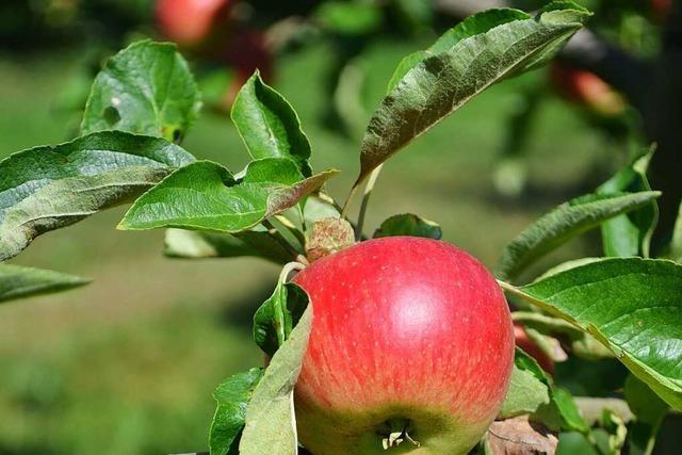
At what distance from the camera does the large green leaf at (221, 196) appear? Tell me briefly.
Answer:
The distance between the lens and the large green leaf at (221, 196) is 59.2 centimeters.
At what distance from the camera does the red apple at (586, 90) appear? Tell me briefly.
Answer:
The distance between the lens and the red apple at (586, 90) is 127.9 centimeters.
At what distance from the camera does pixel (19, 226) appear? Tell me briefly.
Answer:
The distance between the lens and pixel (19, 226) is 58.3 centimeters.
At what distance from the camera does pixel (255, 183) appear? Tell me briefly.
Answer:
The distance between the lens and pixel (255, 183) is 60.4 centimeters.
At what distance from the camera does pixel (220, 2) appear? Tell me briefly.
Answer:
The distance between the lens and pixel (220, 2) is 140.4 centimeters.
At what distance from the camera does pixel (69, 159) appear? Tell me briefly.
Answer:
The distance between the lens and pixel (69, 159) is 60.8 centimeters.
